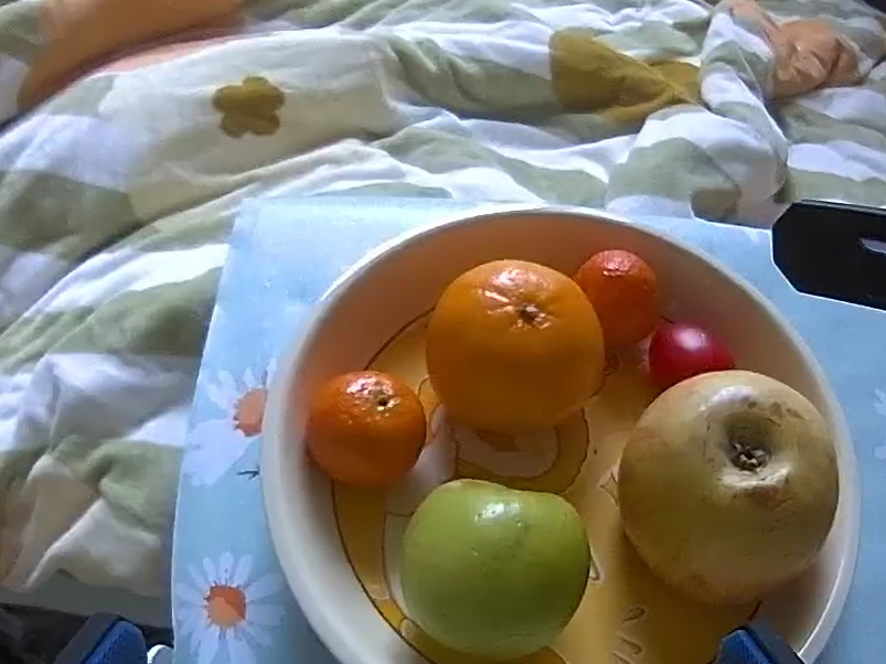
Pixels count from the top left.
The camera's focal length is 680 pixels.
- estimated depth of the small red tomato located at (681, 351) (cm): 23.5
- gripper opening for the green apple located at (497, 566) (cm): 4.9
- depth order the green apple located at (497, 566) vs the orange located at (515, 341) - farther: orange
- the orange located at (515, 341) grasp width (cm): 5.6
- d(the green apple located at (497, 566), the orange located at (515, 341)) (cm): 7.1
